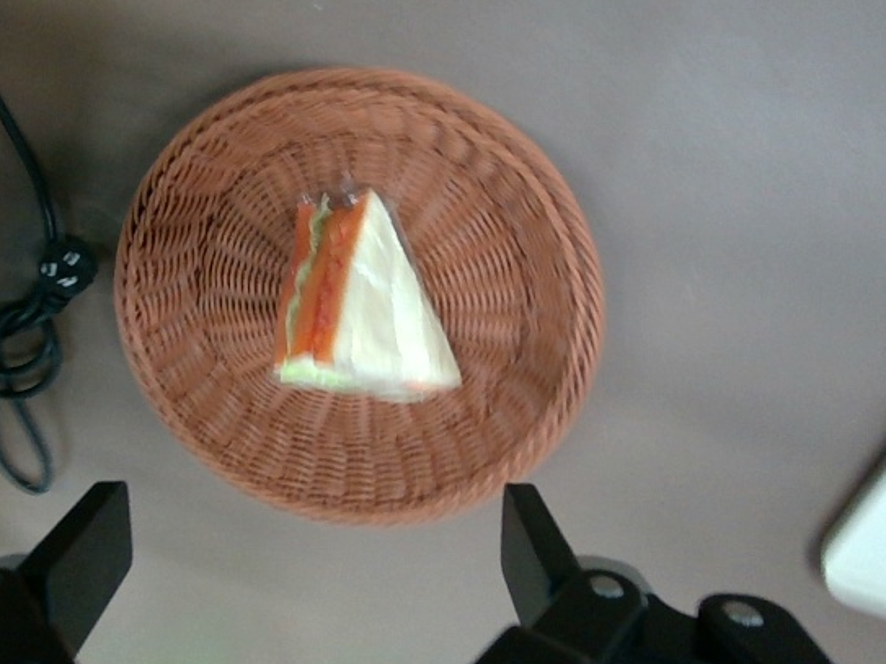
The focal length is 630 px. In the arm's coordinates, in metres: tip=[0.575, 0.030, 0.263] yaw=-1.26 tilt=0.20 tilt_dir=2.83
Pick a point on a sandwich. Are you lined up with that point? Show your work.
Sandwich: at (367, 305)
Spot straight below the gripper: (383, 274)
Gap right in the image ≈ -0.007 m
Gap up in the image ≈ -0.011 m
Image right, in the arm's axes = (cos(yaw), sin(yaw)) = (cos(-1.26), sin(-1.26)) = (0.306, -0.952)
Image up, in the arm's axes = (-sin(yaw), cos(yaw)) = (0.952, 0.306)
Move = gap right × image right + gap up × image up = -0.007 × (0.306, -0.952) + (-0.011) × (0.952, 0.306) = (-0.013, 0.003) m
Target = tip + move = (0.575, 0.030) + (-0.013, 0.003) = (0.562, 0.033) m
Length of the move = √((-0.013)² + 0.003²) = 0.013 m
Lined up (within 0.02 m)? 0.013 < 0.02, so yes
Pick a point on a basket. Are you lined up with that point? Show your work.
Basket: at (495, 201)
Spot straight below the gripper: (383, 274)
Gap right in the image ≈ 0.063 m
Gap up in the image ≈ 0.029 m
Image right, in the arm's axes = (cos(yaw), sin(yaw)) = (cos(-1.26), sin(-1.26)) = (0.306, -0.952)
Image up, in the arm's axes = (-sin(yaw), cos(yaw)) = (0.952, 0.306)
Move = gap right × image right + gap up × image up = 0.063 × (0.306, -0.952) + 0.029 × (0.952, 0.306) = (0.047, -0.051) m
Target = tip + move = (0.575, 0.030) + (0.047, -0.051) = (0.622, -0.021) m
Length of the move = √(0.047² + (-0.051)²) = 0.069 m
Lined up (within 0.02 m)? 0.069 ≥ 0.02, so no
